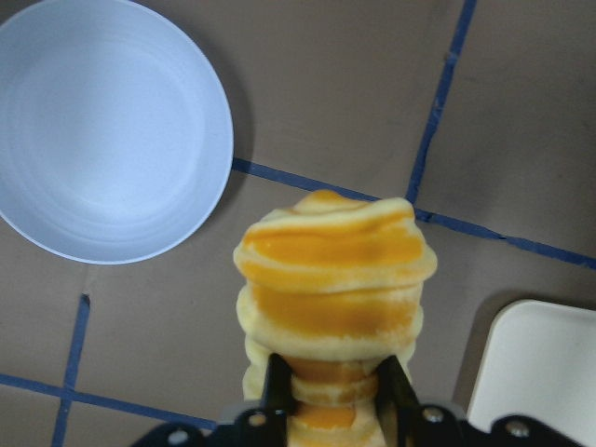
Length of the straight line joining the spot at (575, 423) and the spot at (501, 94) (mm)? Roughly is fine. Leave out the unit. 327
Could you estimate how far the spot at (443, 33) is from the camera (mm)? Roughly is fine. Leave out the unit. 353
Tell me the distance from the viewpoint to the spot at (198, 228). (in mm) Roughly is fine. Leave out the unit. 371
Which of the spot at (208, 45) and the spot at (575, 423) is at the front, depth-wise? spot at (208, 45)
How far from the camera would you say the spot at (162, 355) is (mm)? Roughly is fine. Leave out the unit. 389
What's the camera's distance to the spot at (165, 48) (mm)? Roughly is fine. Leave out the unit. 334
Estimate the distance between the camera and the spot at (501, 94). (in mm) Roughly is fine. Leave out the unit. 365
